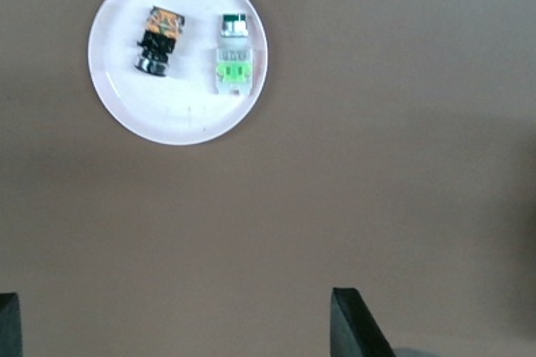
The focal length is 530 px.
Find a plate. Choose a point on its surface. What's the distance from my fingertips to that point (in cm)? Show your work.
Where the fingertips would meet: pixel (178, 302), depth ≈ 16.4 cm
Plate: pixel (181, 118), depth ≈ 56.7 cm
Forward = object depth - fingertip depth = 56.7 - 16.4 = 40.3 cm
Right of the fingertips ≈ -2.3 cm
Down from the fingertips ≈ -4.6 cm
Total distance = √(forward² + right² + down²) = √(40.3² + (-2.3)² + (-4.6)²) = 40.6 cm
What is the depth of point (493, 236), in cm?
57.9
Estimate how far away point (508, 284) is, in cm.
58.8
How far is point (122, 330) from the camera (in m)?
0.614
